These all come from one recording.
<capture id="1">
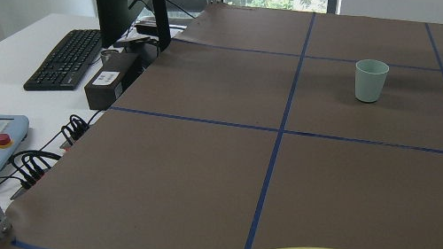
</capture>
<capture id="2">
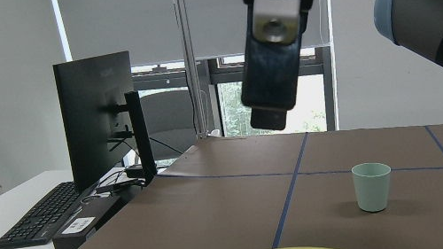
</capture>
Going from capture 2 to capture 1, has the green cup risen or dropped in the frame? risen
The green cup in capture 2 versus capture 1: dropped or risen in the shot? dropped
